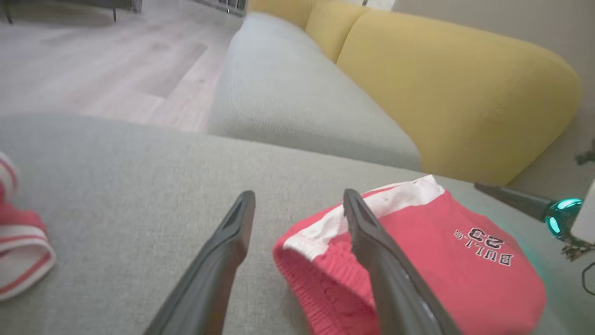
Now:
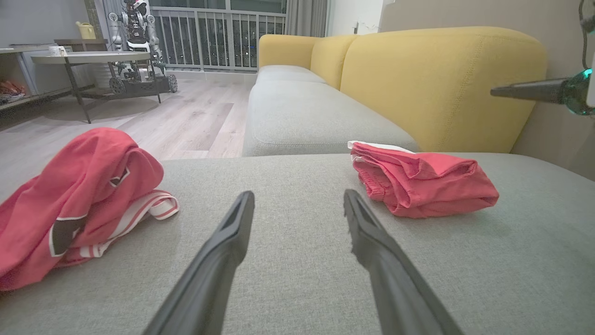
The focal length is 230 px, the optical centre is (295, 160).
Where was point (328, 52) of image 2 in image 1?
[331, 18]
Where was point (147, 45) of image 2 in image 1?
out of view
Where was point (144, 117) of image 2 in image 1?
[90, 35]
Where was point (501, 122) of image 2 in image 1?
[513, 157]
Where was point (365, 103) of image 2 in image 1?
[364, 89]
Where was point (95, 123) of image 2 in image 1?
[19, 26]
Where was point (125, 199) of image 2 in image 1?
out of view
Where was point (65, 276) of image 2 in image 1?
out of view
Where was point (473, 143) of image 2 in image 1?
[478, 172]
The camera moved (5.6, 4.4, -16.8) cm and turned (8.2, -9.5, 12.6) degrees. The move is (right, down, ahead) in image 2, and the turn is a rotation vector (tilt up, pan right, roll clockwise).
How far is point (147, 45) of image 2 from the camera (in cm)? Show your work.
Match in image 1: out of view, so can't triangulate
Estimated depth ≈ 235.8 cm
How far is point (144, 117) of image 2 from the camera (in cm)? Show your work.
Match in image 1: (90, 35)
Lens distortion: too large to triangulate
Estimated depth ≈ 182.8 cm
